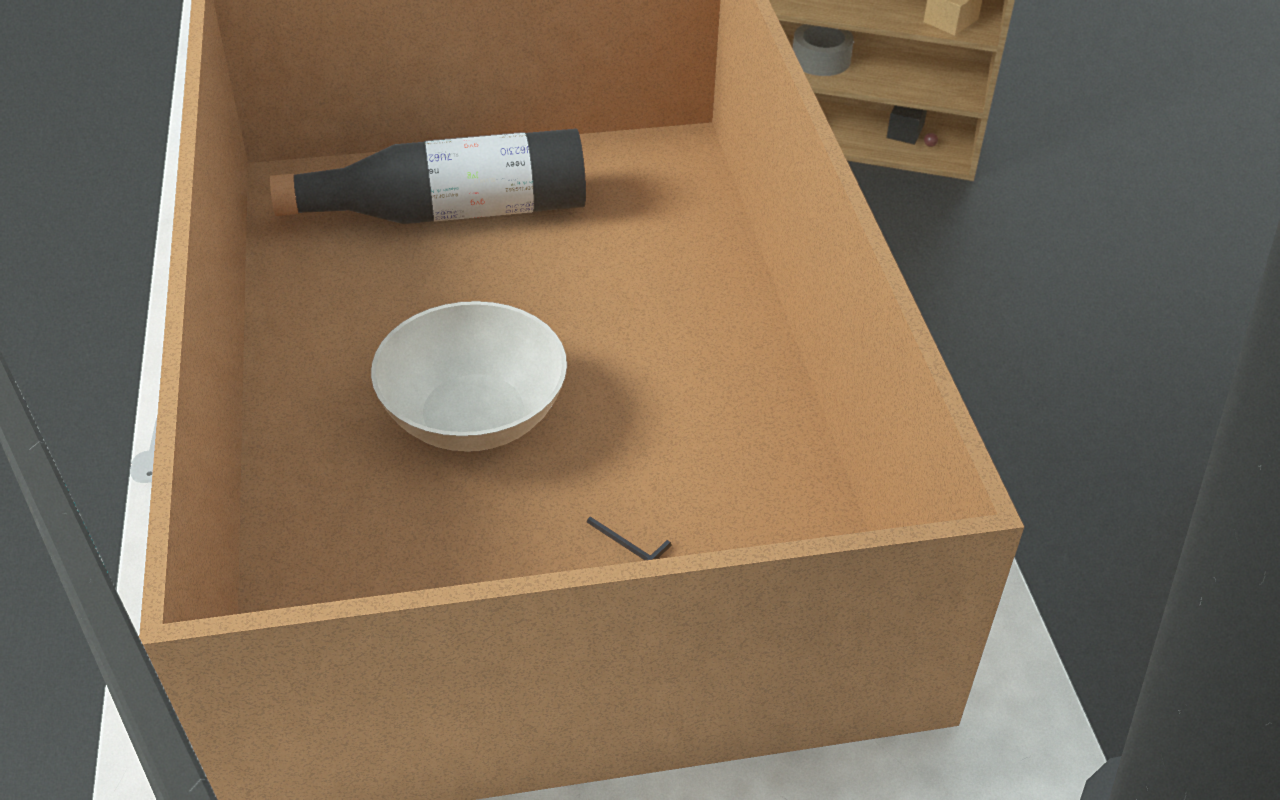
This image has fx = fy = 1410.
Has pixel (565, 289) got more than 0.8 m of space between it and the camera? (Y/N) Y.
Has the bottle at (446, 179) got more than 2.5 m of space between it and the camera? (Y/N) N.
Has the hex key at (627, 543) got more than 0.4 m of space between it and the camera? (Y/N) Y.
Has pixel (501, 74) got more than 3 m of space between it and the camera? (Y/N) N.
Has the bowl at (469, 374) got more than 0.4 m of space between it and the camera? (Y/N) Y.
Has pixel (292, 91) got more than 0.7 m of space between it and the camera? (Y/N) Y.
